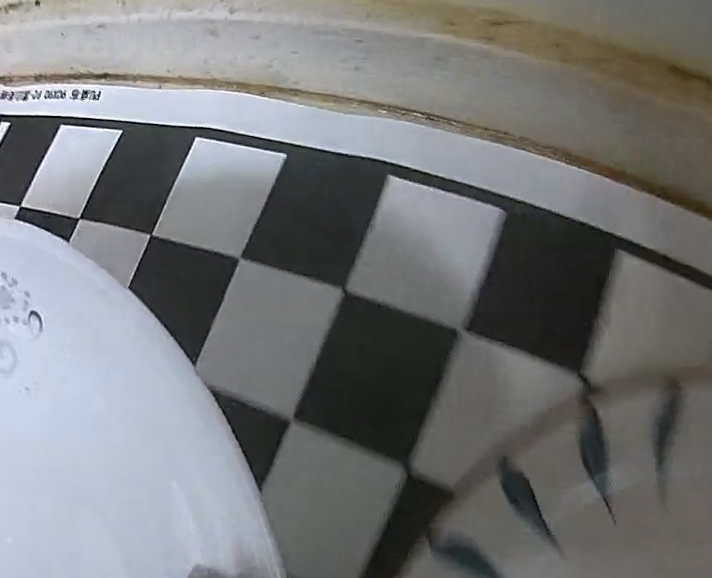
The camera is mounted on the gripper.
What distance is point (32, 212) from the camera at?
Maybe 24.2 centimetres.
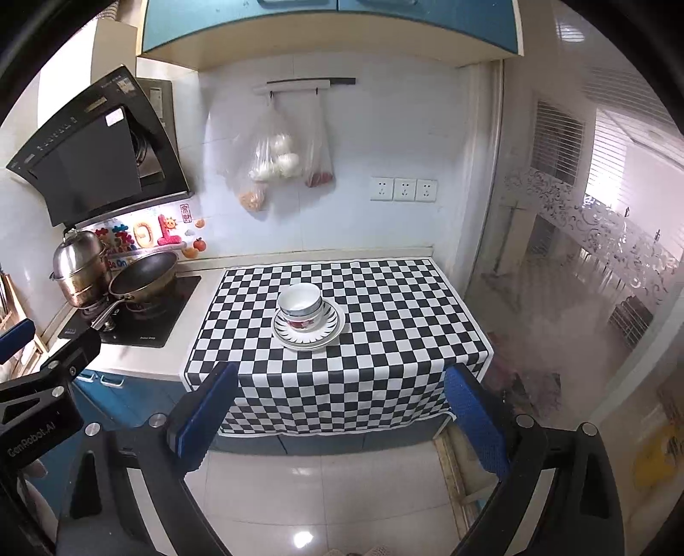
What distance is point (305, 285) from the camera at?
Maybe 71.1 centimetres.
